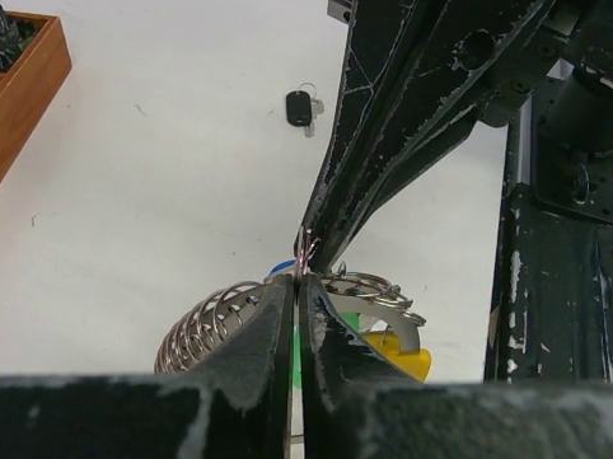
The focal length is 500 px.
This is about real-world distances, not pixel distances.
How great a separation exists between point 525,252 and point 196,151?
0.260m

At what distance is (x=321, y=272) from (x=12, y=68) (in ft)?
1.066

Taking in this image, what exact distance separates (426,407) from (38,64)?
43.7 cm

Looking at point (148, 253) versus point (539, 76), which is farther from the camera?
point (148, 253)

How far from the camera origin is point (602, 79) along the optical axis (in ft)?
1.218

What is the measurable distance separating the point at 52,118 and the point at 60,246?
0.136m

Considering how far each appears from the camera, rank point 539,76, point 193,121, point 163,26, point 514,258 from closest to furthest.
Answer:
point 539,76
point 514,258
point 193,121
point 163,26

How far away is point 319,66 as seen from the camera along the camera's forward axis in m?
0.492

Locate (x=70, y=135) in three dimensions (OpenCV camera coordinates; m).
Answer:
(-0.187, -0.074, 0.388)

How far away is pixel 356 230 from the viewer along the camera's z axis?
15.3cm

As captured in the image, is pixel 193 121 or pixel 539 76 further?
pixel 193 121

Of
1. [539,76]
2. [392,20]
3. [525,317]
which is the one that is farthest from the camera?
[525,317]

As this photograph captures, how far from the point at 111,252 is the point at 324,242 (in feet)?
0.710

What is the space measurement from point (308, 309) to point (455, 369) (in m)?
0.213

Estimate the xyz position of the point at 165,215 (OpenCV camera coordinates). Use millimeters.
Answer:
(-98, -10, 347)

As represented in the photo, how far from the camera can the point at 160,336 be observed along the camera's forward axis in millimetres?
288

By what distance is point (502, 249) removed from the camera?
14.34 inches

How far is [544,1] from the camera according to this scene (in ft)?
0.353

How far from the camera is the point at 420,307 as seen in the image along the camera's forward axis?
32.2cm

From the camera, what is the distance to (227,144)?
15.80 inches

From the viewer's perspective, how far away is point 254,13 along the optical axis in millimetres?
548

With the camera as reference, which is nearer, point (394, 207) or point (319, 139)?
point (394, 207)

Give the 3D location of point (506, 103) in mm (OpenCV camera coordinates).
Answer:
(66, -42, 163)
